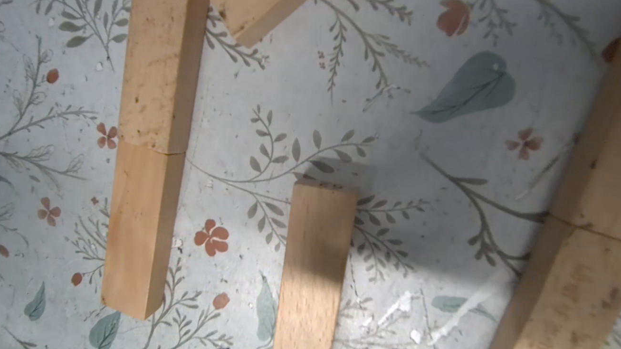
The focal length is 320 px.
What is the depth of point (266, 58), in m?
0.13
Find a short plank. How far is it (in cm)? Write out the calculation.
Pixel: (311, 278)
Edges: (281, 273), (343, 283)
Apparent size = √((343 - 281)² + (283 - 273)²) = 63 px
Actual size ≈ 2.5 cm
Depth = focal length · actual size / apparent size = 320 · 2.5 / 63 = 12.7 cm
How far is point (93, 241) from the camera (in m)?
0.17
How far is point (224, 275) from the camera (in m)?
0.15
